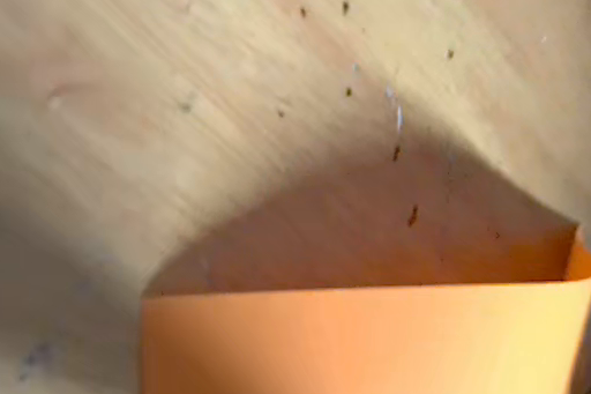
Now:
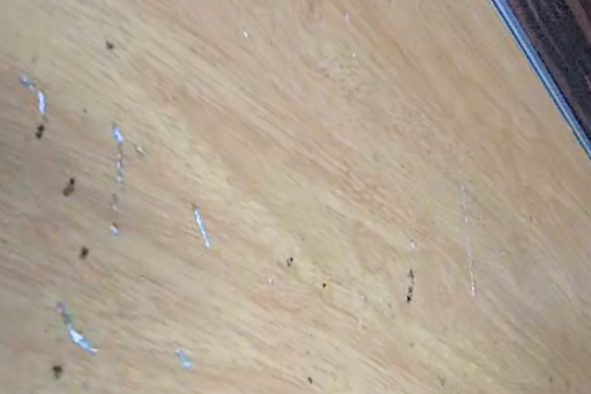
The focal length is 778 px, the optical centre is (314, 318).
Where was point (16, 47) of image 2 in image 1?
[367, 62]
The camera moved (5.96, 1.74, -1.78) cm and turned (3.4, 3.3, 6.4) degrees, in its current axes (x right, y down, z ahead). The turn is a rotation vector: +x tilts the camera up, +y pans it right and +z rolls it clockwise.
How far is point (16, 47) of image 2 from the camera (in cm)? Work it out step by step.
In image 1: (367, 62)
Lens distortion: small, but non-square pixels can throw off triangulation
Depth by eye: about 16.3 cm
